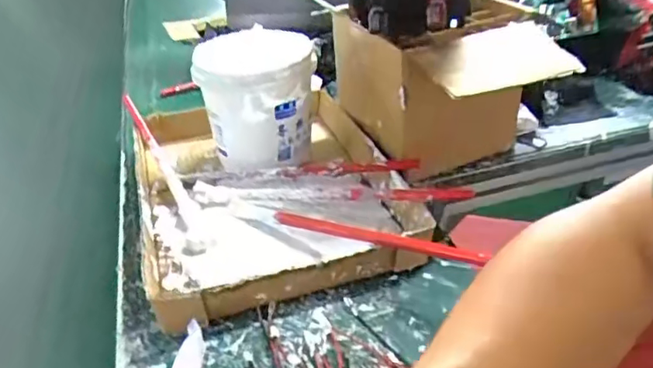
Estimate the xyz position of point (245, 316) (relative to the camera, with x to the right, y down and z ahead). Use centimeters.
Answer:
(-6.3, 10.3, 44.0)

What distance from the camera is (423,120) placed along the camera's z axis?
0.602m

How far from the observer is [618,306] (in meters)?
0.290

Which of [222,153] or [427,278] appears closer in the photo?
[427,278]

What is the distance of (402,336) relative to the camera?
0.413 metres

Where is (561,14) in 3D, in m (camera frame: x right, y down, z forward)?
(0.300, -0.216, 0.722)

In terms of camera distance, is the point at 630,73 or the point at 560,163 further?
the point at 630,73

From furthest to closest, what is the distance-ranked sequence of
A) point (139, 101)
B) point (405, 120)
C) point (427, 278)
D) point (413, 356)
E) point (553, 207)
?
point (139, 101)
point (553, 207)
point (405, 120)
point (427, 278)
point (413, 356)

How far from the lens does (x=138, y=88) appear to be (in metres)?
0.866

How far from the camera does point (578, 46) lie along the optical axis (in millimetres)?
682

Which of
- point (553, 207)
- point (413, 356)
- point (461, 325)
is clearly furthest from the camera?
point (553, 207)

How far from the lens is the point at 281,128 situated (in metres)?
0.576

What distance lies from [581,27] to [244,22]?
0.472 meters

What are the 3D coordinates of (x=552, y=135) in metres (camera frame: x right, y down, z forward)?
(0.244, -0.052, 0.609)

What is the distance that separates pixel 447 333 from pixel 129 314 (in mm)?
281

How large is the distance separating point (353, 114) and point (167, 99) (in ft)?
1.000

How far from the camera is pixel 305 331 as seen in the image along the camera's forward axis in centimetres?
41.6

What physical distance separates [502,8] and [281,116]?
9.56 inches

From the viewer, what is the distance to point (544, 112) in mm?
668

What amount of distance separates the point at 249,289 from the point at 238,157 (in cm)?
21.2

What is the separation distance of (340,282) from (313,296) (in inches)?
0.94

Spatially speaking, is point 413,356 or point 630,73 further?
point 630,73

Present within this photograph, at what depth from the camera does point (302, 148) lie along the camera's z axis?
61.4 cm
